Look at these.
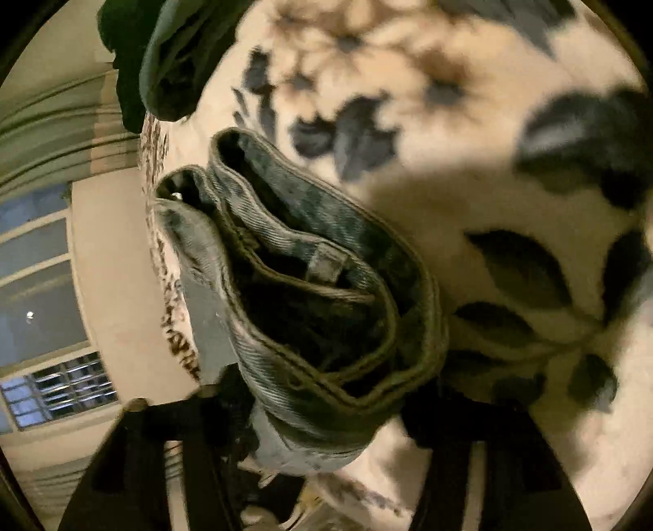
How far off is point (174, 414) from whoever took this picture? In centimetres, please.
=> 6.3 cm
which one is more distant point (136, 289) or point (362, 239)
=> point (136, 289)
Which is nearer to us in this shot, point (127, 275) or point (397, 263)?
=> point (397, 263)
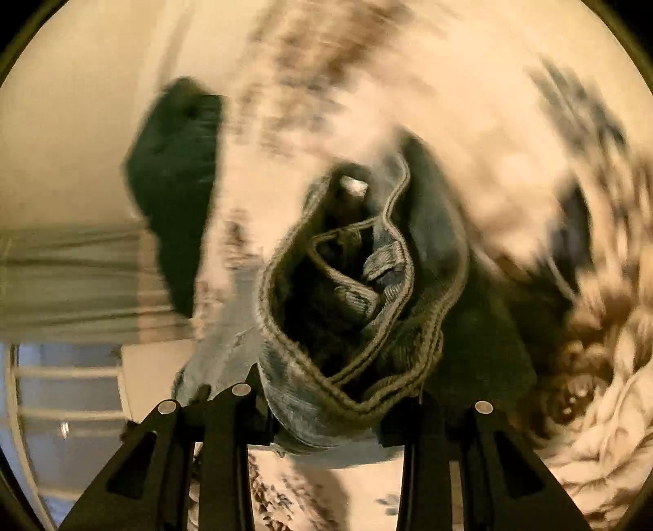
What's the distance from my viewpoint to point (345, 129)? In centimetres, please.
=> 18.9 cm
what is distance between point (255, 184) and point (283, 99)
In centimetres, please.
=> 13.4 cm
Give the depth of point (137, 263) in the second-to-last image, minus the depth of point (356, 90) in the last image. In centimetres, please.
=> 85.2 cm
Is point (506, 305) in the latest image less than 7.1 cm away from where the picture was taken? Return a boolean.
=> false
